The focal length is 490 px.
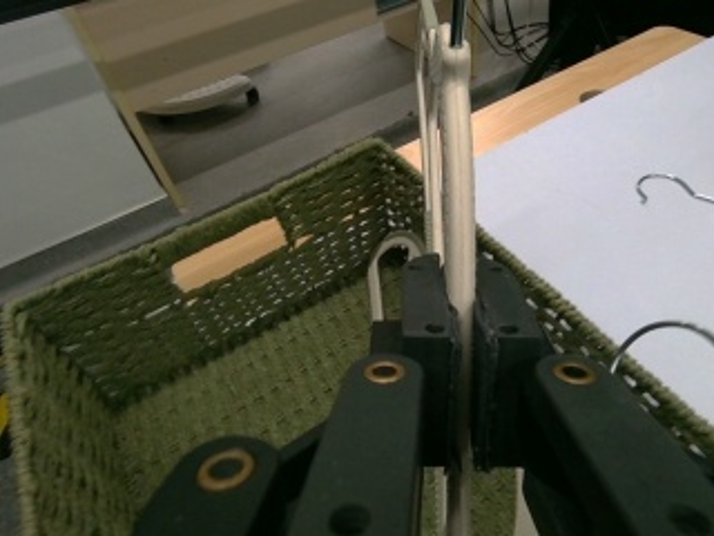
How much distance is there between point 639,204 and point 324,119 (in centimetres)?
143.4

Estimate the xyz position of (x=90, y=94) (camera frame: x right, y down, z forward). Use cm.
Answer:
(-63.0, -41.2, 120.8)

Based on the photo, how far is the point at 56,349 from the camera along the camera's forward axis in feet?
1.053

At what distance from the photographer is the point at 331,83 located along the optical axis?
74.95 inches

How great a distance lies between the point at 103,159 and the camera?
1.310 metres

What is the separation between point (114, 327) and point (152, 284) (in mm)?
39

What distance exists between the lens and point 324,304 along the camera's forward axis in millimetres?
405

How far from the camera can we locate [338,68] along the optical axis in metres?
1.990

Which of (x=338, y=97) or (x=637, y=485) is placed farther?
(x=338, y=97)

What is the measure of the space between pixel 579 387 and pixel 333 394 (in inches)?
11.75

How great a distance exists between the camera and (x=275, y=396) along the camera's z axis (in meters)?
0.359

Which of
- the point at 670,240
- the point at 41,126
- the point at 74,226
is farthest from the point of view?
the point at 74,226

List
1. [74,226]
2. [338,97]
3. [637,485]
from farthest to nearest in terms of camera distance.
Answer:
[338,97]
[74,226]
[637,485]

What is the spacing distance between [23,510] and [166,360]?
162mm

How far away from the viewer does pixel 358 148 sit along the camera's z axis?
35.0 cm

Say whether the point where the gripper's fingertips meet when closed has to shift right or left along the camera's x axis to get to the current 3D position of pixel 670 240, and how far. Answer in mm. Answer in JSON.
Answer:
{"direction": "right", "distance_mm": 256}

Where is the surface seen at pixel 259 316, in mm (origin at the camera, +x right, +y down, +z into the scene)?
(-77, 39, 399)

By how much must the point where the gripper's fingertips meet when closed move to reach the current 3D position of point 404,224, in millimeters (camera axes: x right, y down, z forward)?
(18, -41, 262)

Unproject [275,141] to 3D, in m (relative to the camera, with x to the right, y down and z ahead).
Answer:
(-0.273, -0.431, 1.686)

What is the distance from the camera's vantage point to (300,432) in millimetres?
337

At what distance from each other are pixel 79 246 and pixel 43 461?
4.391ft

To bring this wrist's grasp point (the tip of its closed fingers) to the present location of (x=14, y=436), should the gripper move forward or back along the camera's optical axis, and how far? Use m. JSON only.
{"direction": "forward", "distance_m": 0.123}

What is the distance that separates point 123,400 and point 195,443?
0.232ft

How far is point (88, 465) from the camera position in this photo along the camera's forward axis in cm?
28.4

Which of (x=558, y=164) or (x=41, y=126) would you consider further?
(x=41, y=126)

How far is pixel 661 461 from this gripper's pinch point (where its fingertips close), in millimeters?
64
